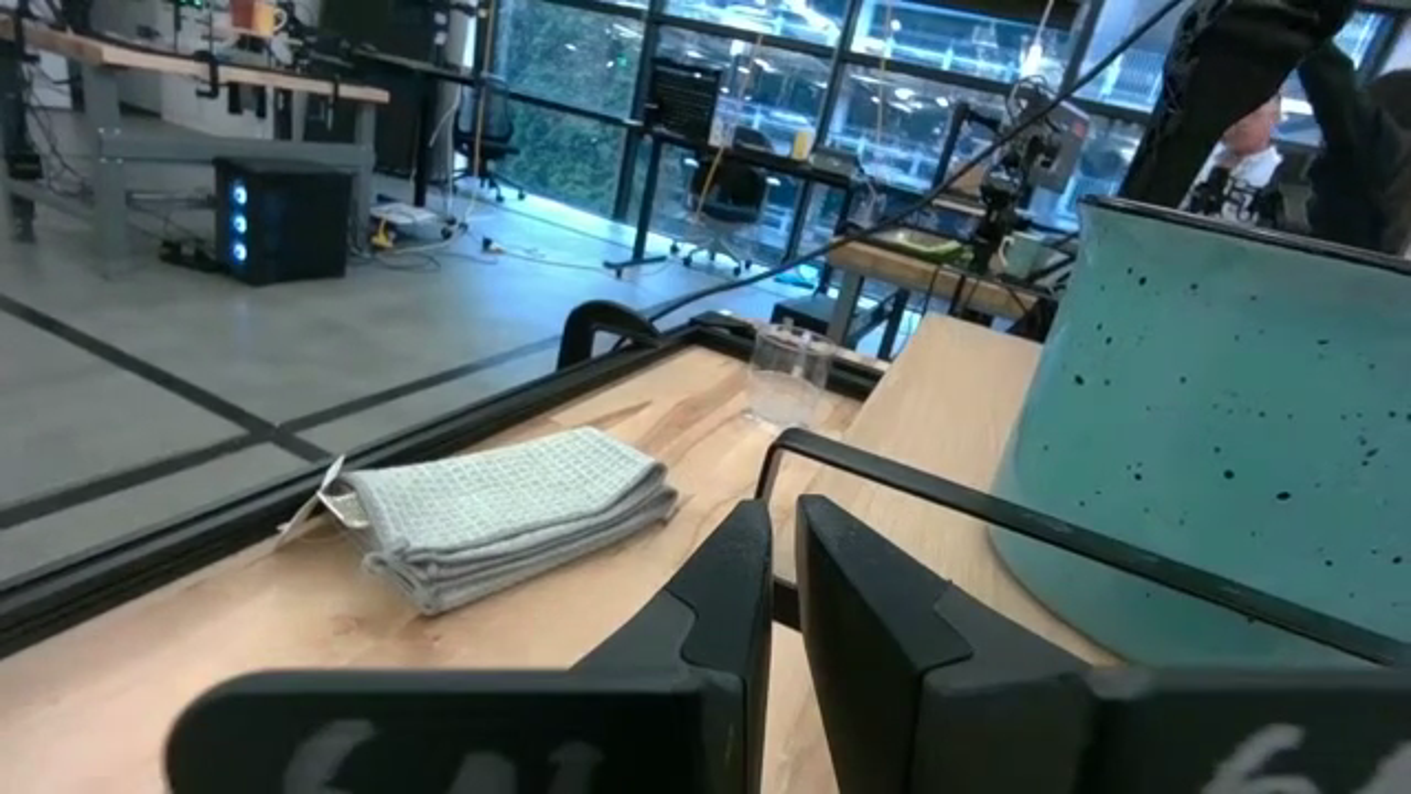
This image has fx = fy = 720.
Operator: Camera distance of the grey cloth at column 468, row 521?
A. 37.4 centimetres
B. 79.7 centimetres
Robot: A. 37.4 centimetres
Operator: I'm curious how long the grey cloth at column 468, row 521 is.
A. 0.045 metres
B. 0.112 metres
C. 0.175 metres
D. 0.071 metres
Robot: C. 0.175 metres
